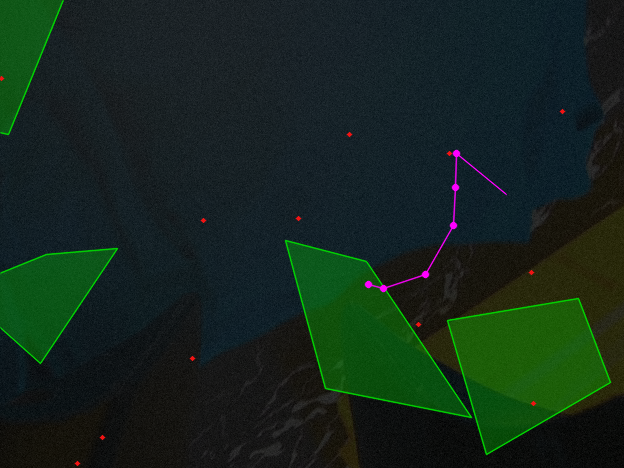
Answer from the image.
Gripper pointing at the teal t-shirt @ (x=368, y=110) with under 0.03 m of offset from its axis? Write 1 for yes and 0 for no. 0
